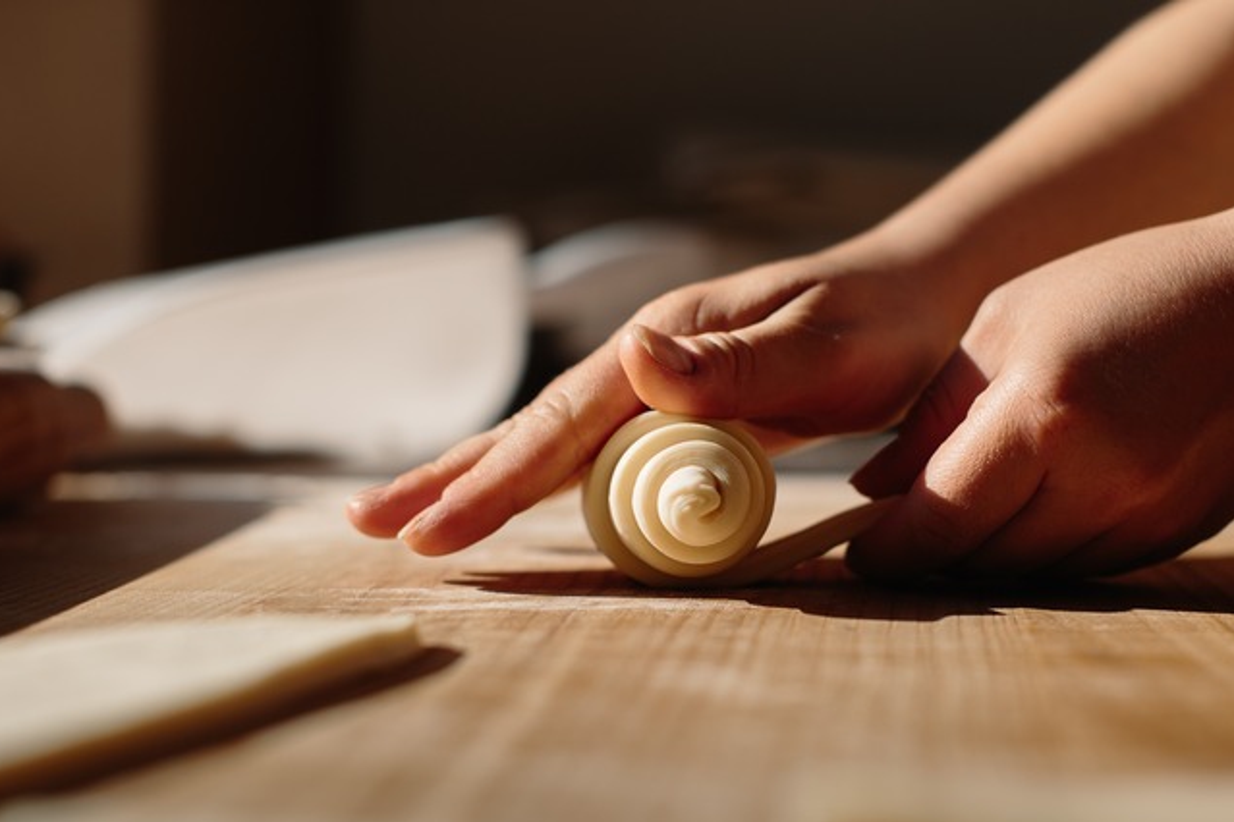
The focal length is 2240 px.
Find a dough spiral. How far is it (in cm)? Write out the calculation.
Location: (696, 504)
Endpoints: (588, 477), (846, 539)
Size in the image = sqrt((846 - 588)**2 + (539 - 477)**2) = 265 px
Real size ~ 6.7 cm
Depth = focal length * real size / size in the image = 2240 * 6.7 / 265 = 56.6 cm
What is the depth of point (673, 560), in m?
0.570
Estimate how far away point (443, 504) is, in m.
0.571
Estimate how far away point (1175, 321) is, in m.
0.551
